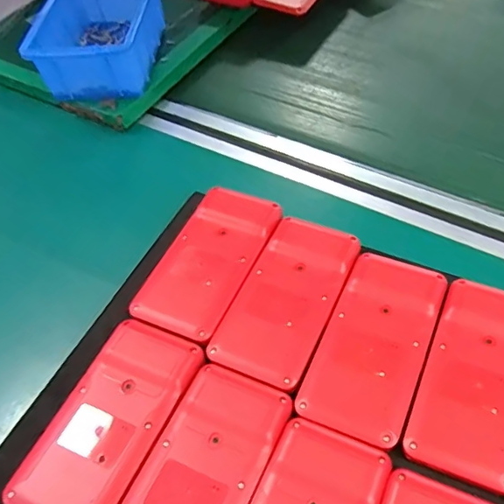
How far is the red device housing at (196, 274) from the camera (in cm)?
34.8
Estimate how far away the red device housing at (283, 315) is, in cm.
33.1
